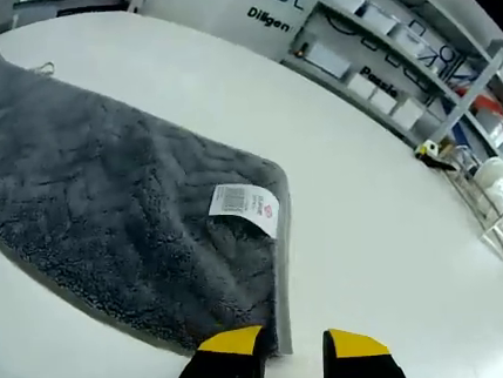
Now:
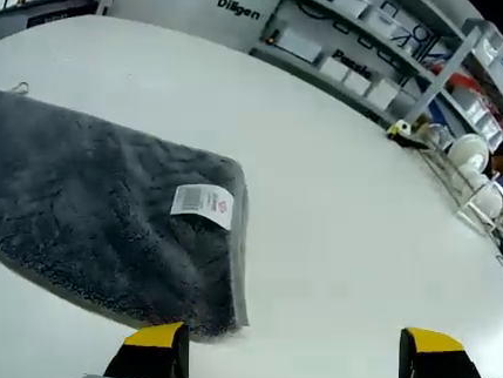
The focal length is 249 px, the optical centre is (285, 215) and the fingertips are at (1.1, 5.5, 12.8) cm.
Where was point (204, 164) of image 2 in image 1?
[244, 164]
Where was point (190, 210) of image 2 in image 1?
[233, 212]
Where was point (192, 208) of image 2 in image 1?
[235, 210]
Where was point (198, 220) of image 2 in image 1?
[240, 225]
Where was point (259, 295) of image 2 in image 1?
[302, 316]
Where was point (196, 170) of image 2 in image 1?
[235, 170]
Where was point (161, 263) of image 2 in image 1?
[195, 273]
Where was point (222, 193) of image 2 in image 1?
[267, 196]
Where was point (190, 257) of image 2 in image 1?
[230, 268]
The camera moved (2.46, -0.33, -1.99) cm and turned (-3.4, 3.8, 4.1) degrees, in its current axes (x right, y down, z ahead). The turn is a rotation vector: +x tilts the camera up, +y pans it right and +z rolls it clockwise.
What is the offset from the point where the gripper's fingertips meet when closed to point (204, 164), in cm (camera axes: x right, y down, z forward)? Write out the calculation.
In image 1: (244, 164)
Lens distortion: too large to triangulate
Depth: about 21.2 cm
Right of the camera: about -7.4 cm
Down from the camera: about -4.6 cm
Offset = (right, down, depth) - fingertips = (-7.4, -4.6, 21.2) - (1.1, 5.5, 12.8) = (-8.5, -10.1, 8.4) cm
If I closed now, would that point be between the fingertips? no
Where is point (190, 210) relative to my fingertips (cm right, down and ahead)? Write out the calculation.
In image 1: (233, 212)
Lens distortion: too large to triangulate
Depth: about 16.3 cm
Right of the camera: about -6.6 cm
Down from the camera: about -0.3 cm
Offset = (right, down, depth) - fingertips = (-6.6, -0.3, 16.3) - (1.1, 5.5, 12.8) = (-7.7, -5.8, 3.5) cm
If I closed now, would that point be between the fingertips? no
